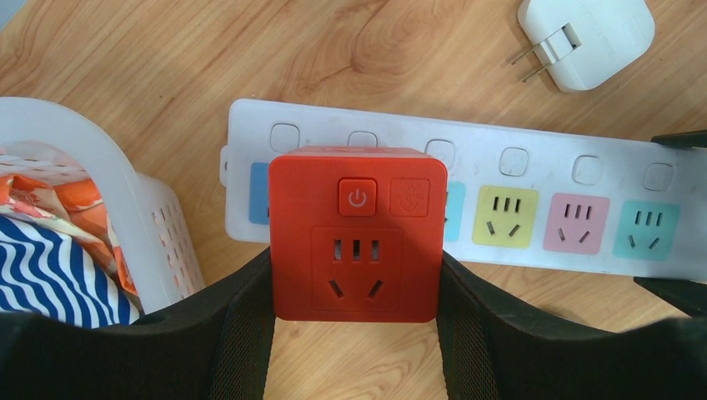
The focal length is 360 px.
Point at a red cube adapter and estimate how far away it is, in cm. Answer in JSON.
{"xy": [359, 196], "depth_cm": 11.7}
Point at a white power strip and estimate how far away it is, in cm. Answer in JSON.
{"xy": [568, 202], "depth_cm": 20.2}
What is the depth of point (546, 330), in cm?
6.2
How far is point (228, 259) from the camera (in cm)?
23.5
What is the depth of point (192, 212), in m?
0.23
